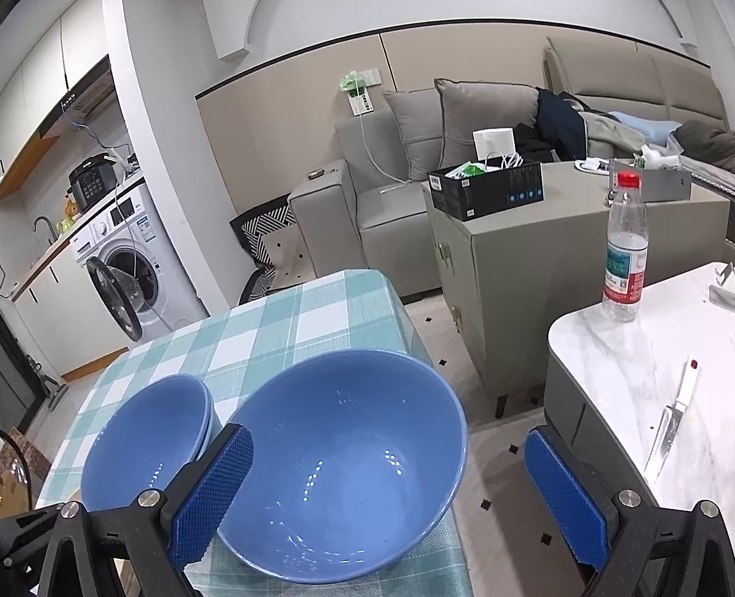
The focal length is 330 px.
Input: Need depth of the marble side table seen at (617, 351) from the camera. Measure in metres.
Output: about 0.359 metres
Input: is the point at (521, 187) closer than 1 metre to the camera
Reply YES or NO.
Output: YES
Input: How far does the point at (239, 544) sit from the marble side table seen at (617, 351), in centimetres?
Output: about 48.0 centimetres
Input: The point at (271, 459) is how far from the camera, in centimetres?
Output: about 22.0 centimetres
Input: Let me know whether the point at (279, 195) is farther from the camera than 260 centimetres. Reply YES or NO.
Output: NO
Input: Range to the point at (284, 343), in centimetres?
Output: about 44.8 centimetres
